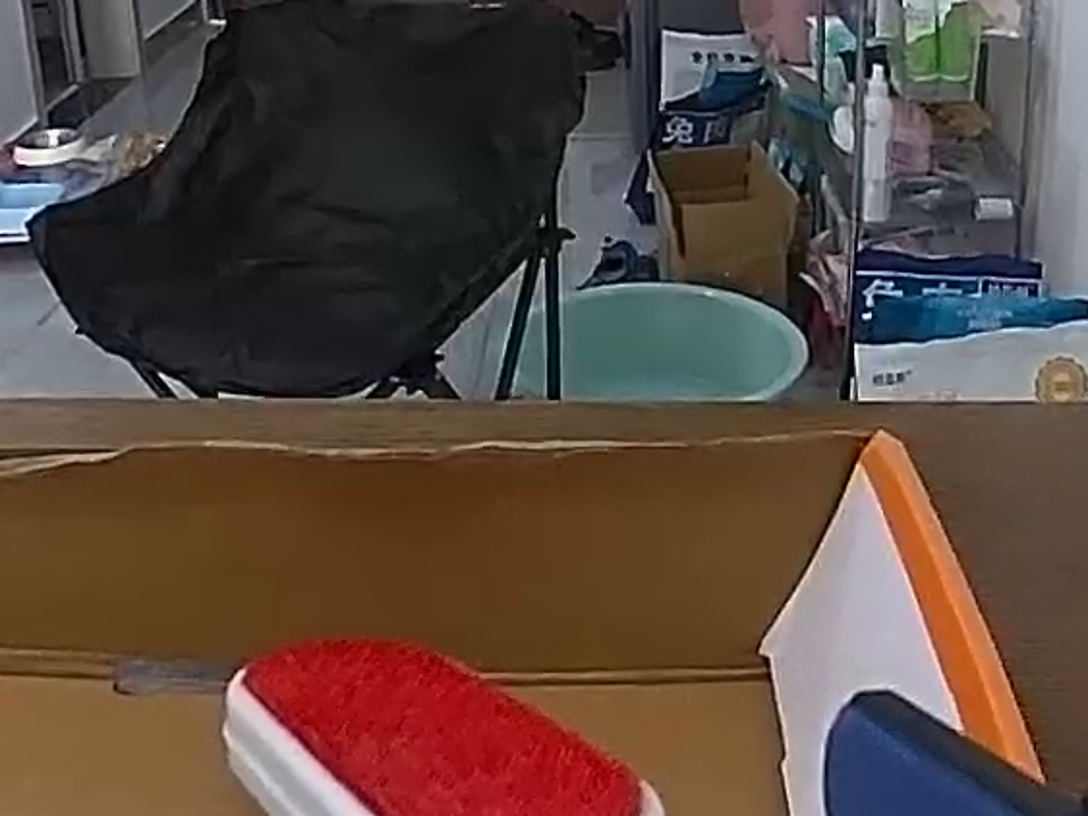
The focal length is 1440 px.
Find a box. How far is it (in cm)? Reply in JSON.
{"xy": [727, 217], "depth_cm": 208.0}
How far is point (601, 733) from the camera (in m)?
0.34
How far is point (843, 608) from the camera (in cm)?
30.8
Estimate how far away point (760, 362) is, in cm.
187.7
